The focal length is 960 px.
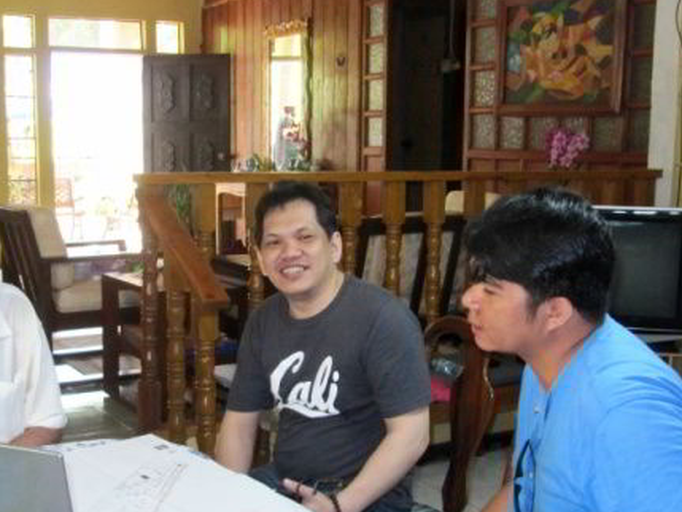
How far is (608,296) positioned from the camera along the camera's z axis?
1.39m

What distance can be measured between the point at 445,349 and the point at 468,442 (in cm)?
178

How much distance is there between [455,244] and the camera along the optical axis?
4243mm

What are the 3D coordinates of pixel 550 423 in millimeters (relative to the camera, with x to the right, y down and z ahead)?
(298, 239, 1377)

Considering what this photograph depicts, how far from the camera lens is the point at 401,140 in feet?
24.7

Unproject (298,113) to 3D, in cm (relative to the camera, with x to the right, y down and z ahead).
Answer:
(-39, -127, 865)

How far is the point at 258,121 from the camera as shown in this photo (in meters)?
9.26

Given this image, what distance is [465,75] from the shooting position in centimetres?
679

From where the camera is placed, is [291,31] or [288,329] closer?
[288,329]

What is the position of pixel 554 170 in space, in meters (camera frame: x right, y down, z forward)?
(0.96, -0.38, 4.44)

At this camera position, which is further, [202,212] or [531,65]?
[531,65]

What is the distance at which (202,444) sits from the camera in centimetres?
337

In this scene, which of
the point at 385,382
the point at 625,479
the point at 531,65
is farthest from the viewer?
the point at 531,65

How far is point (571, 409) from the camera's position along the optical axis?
4.30 ft

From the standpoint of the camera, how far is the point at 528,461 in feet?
4.88

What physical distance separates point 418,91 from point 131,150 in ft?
13.6

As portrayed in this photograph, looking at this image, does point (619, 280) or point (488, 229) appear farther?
point (619, 280)

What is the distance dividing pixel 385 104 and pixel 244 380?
18.1 feet

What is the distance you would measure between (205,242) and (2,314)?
1716 mm

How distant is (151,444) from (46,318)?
3744 millimetres

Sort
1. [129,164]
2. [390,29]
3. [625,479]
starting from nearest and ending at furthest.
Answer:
[625,479] < [390,29] < [129,164]

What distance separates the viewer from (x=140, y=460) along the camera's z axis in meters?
1.69

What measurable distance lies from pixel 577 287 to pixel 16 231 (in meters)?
4.65
